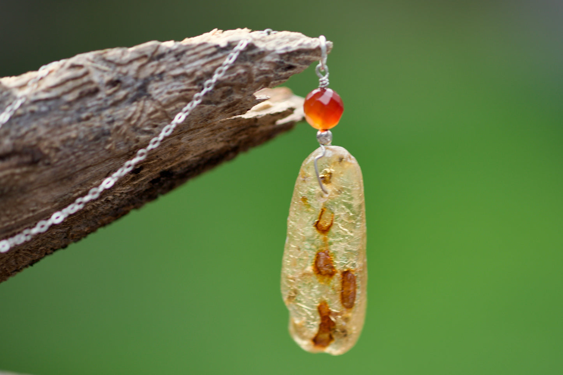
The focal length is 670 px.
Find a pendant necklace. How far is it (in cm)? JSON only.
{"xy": [326, 236], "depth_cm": 13.2}
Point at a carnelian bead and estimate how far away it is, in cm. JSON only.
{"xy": [323, 108], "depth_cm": 12.8}
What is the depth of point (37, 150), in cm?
10.7
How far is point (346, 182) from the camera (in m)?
0.13
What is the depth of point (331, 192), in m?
0.13
